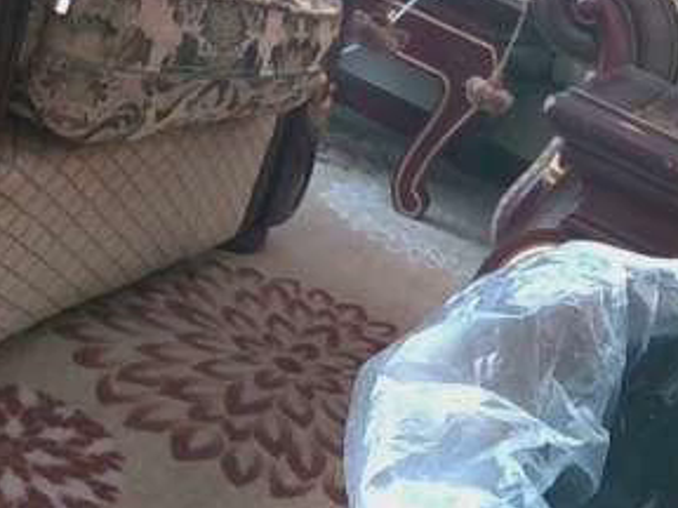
> Say the depth of the spot at (356, 255). (Unit: mm) Number only.
1710
> How far back from the lens is the spot at (76, 149) in mm? Number only.
916
> quick check: the spot at (429, 69) or the spot at (128, 241) closer to cam?
spot at (128, 241)
> Checking: how far is the spot at (391, 269) from my camera right now in mm? Number only.
1714
> Depth reading at the spot at (217, 351) in mm? Number only.
1195
> What's the length of the vector from the spot at (391, 269) to the spot at (429, 69) in mm? Number only.
478
> What depth does the camera see the spot at (189, 476) at in mm? Number only.
936
